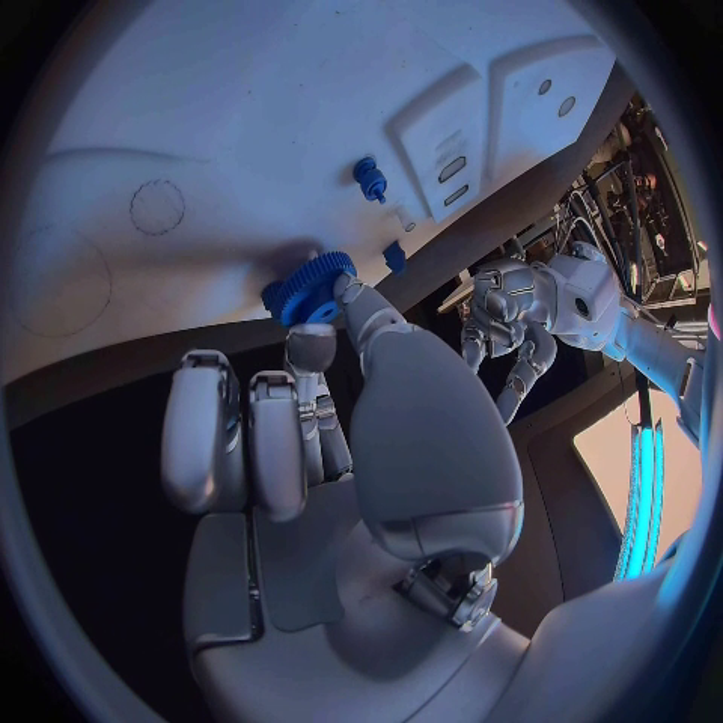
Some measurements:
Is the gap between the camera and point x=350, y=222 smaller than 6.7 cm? no
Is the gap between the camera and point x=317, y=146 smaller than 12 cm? yes
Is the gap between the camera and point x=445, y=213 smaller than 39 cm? yes
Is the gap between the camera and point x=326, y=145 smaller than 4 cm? no
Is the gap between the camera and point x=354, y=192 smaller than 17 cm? yes
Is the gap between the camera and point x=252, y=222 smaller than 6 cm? no
